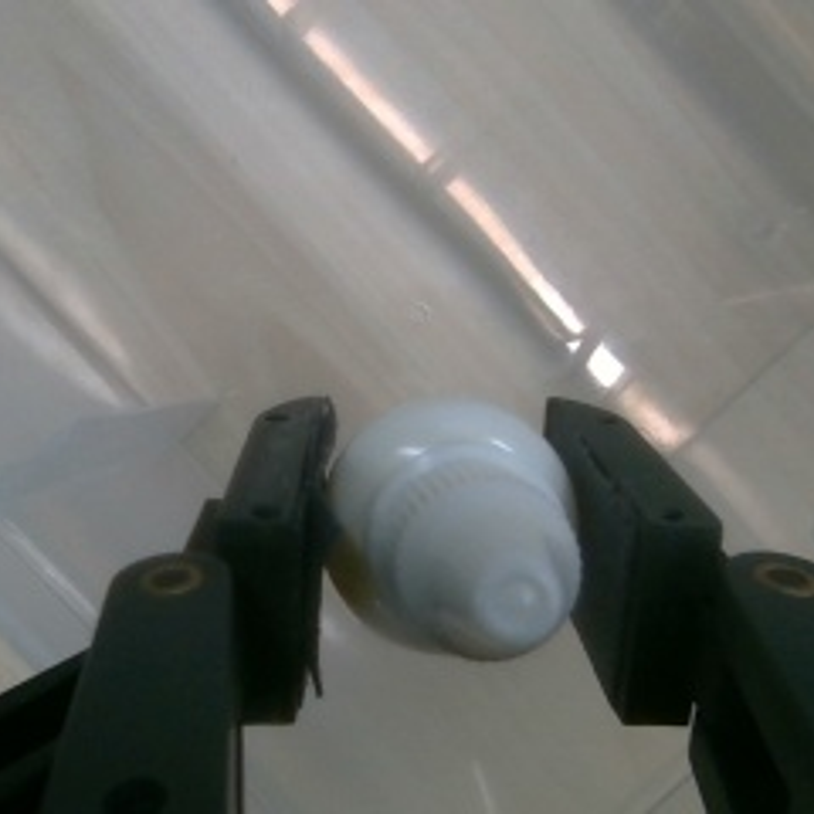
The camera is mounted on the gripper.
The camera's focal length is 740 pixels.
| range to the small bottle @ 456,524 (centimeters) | 7.5 |
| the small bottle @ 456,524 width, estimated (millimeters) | 27 |
